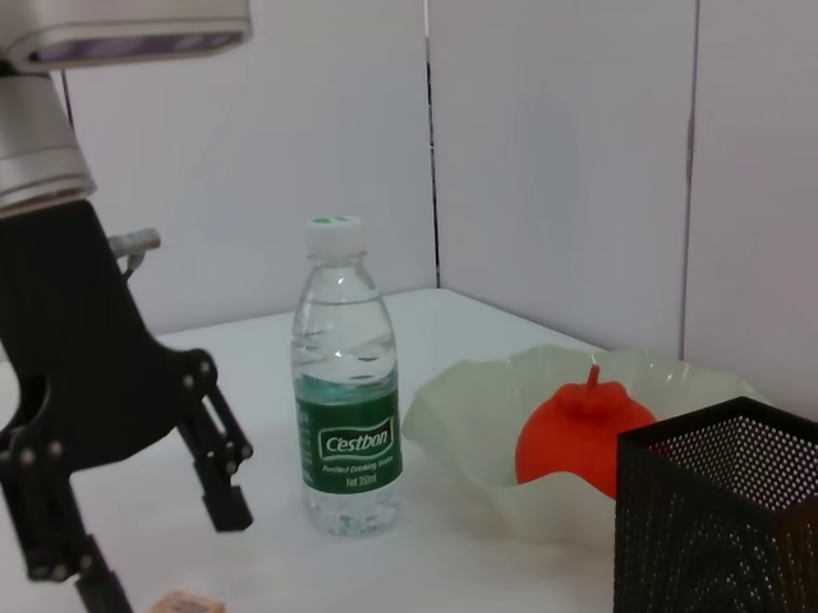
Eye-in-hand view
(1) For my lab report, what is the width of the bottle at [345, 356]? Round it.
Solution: 0.06 meters.
